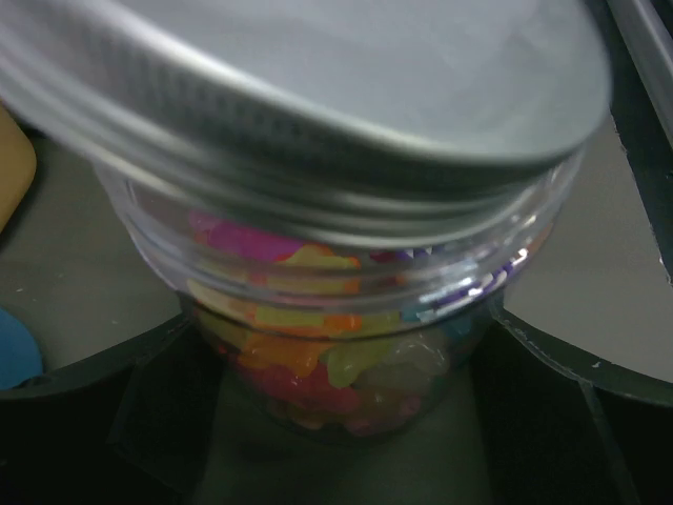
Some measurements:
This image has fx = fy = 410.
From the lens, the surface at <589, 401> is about 69 mm away.
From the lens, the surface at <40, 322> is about 151 mm away.
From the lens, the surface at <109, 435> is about 73 mm away.
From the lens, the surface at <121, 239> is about 172 mm away.
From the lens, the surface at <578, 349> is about 93 mm away.
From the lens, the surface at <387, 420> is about 112 mm away.
